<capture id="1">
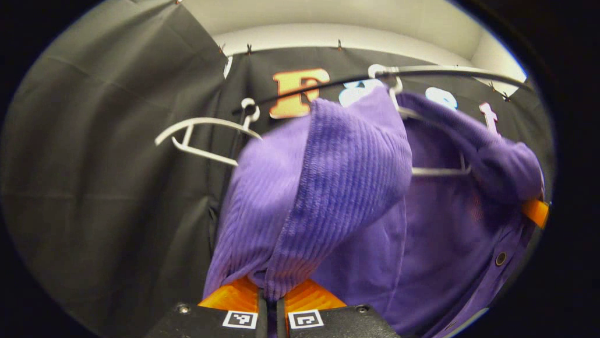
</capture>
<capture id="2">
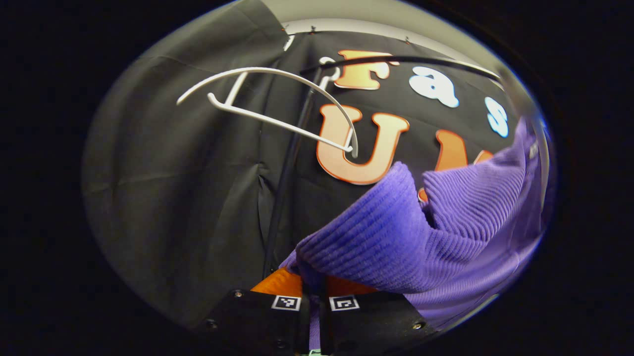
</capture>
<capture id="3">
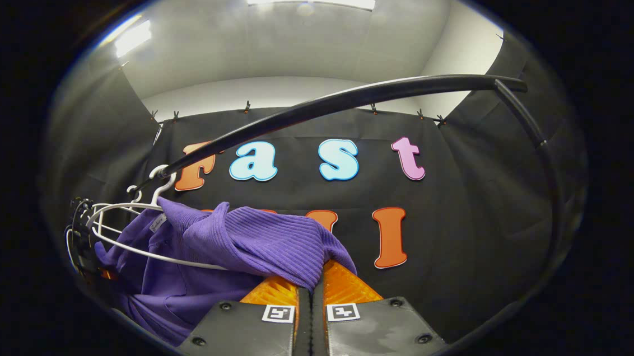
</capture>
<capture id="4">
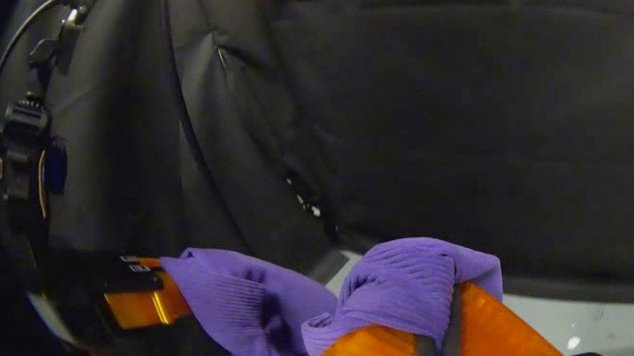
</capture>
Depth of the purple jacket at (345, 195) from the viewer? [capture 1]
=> 8.5 centimeters
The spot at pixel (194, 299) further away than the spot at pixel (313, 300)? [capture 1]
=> yep
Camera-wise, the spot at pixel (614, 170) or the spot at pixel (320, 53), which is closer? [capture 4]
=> the spot at pixel (614, 170)
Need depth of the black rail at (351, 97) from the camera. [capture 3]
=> 14.0 centimeters
